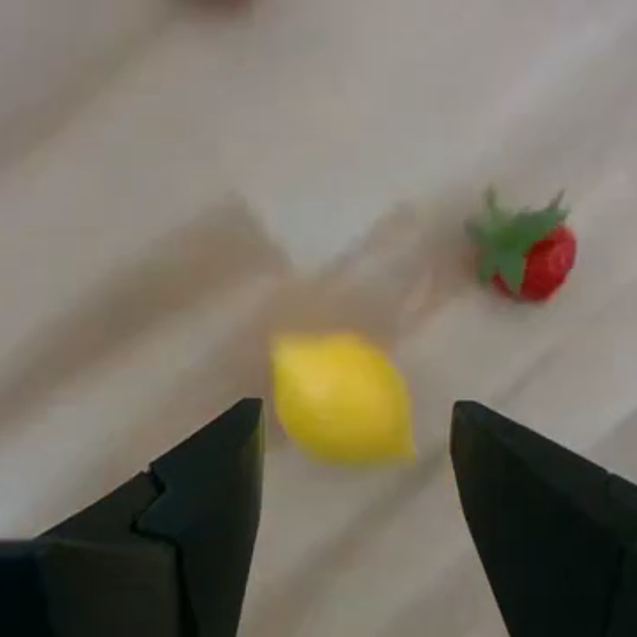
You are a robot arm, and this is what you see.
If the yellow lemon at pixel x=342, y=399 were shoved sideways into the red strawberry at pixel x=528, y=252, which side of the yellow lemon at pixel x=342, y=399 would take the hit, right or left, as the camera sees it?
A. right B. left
A
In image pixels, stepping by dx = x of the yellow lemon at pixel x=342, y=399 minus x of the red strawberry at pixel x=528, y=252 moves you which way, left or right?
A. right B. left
B
